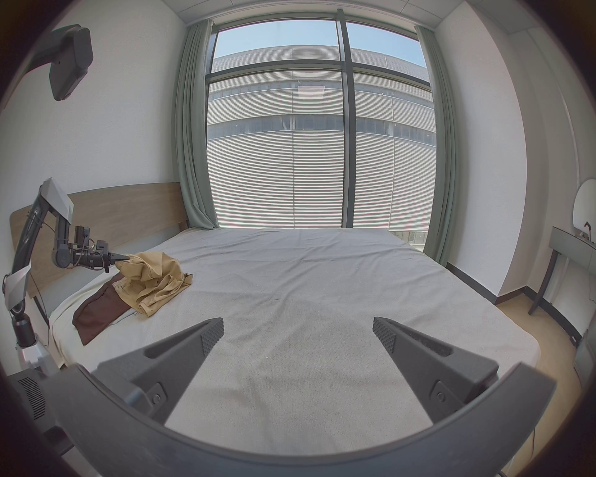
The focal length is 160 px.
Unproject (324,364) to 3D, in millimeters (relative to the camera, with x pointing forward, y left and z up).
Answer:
(298, -60, -279)

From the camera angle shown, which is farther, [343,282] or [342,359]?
[343,282]

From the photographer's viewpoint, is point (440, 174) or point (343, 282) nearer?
point (343, 282)

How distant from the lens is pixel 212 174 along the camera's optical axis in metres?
1.41

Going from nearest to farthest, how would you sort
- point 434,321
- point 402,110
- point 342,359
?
point 342,359 → point 434,321 → point 402,110

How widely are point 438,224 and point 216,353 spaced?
6.277 ft

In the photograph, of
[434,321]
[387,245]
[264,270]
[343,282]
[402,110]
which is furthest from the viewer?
[402,110]

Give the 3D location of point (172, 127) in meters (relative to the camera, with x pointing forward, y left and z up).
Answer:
(1.135, 1.238, 1.097)

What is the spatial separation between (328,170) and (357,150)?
32.6cm

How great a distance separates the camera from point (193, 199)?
132.0cm

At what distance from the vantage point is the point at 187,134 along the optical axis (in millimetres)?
1141

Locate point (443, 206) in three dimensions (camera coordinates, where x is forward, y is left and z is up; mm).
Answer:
(1224, -1434, 308)

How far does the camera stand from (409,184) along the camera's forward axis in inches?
52.67

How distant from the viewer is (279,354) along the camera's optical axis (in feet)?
1.07

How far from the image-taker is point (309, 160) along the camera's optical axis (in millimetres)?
1416

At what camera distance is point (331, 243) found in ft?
3.46

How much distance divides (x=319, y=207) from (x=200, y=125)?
1.39 metres

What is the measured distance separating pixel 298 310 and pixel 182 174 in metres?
1.54

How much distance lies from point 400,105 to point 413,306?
1.80m

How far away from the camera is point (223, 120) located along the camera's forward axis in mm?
1270

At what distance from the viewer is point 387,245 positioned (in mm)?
1004

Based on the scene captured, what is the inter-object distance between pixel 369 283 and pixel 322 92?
1719mm
